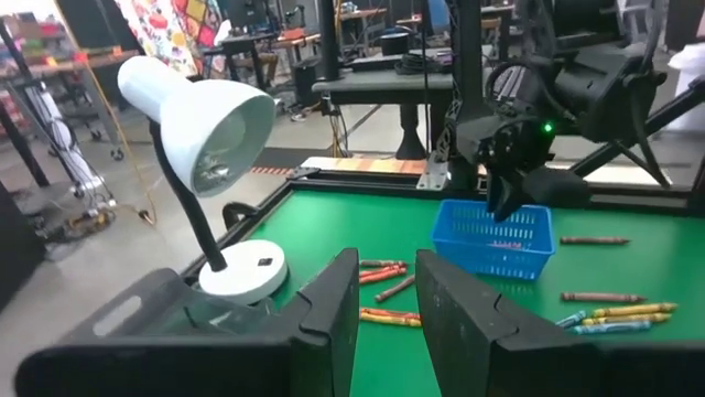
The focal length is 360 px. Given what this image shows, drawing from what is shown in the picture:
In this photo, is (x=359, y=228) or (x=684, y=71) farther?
(x=684, y=71)

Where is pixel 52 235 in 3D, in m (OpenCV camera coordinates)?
(-2.123, 0.235, 2.470)

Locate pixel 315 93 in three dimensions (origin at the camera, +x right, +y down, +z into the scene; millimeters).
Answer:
(-123, -333, 1097)

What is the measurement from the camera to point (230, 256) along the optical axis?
0.544 metres

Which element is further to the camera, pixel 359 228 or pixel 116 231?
pixel 116 231

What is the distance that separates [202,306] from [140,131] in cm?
480.9

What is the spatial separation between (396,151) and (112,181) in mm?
2672

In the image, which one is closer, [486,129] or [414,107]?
[486,129]

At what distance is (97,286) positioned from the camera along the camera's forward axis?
1995mm

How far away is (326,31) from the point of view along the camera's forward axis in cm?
101.5

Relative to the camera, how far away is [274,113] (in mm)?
404

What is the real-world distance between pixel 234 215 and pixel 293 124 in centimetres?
360.9

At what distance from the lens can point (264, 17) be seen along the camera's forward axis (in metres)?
4.004

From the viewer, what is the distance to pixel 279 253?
539 millimetres

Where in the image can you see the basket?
(492,239)

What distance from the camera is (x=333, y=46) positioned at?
103.9 cm

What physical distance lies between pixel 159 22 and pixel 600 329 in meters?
6.062

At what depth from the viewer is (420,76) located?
0.983 m
